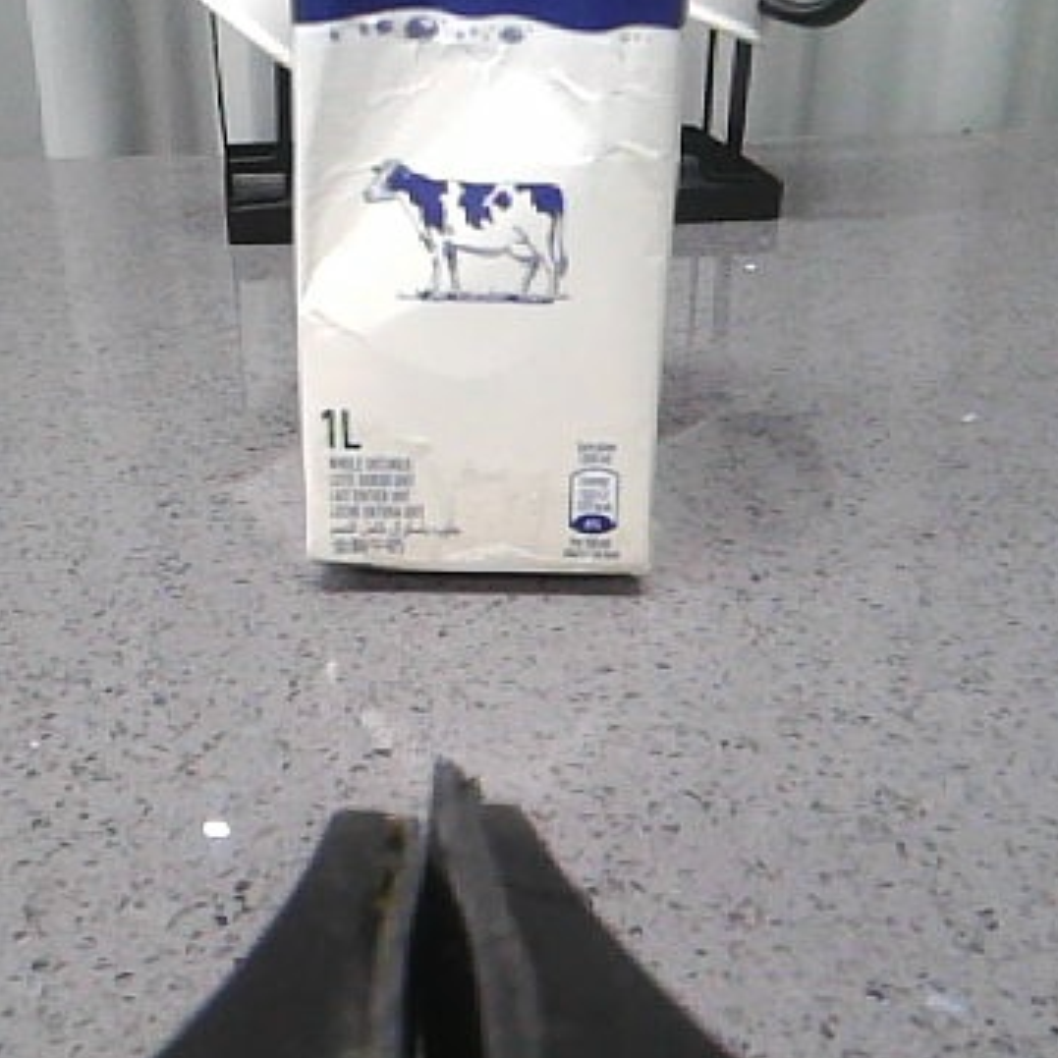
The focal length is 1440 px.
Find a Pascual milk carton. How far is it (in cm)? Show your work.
Location: (487, 101)
Endpoints: (299, 250), (667, 250)
Apparent size = 667 - 299 = 368 px
Real size ≈ 7.1 cm
Distance from the camera = focal length · real size / apparent size = 1440 · 7.1 / 368 = 27.8 cm
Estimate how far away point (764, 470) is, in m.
0.366
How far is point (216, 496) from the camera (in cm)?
35.9
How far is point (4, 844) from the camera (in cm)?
23.7
